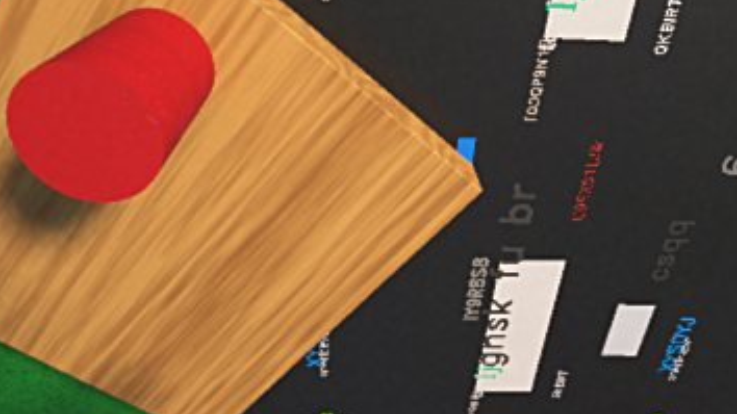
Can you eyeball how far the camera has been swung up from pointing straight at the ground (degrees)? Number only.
30
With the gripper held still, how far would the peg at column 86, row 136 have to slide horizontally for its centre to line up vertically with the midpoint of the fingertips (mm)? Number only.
80
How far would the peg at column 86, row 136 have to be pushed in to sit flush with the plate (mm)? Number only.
66
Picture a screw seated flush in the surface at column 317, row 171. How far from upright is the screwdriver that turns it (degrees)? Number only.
0
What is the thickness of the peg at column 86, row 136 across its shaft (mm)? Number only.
40
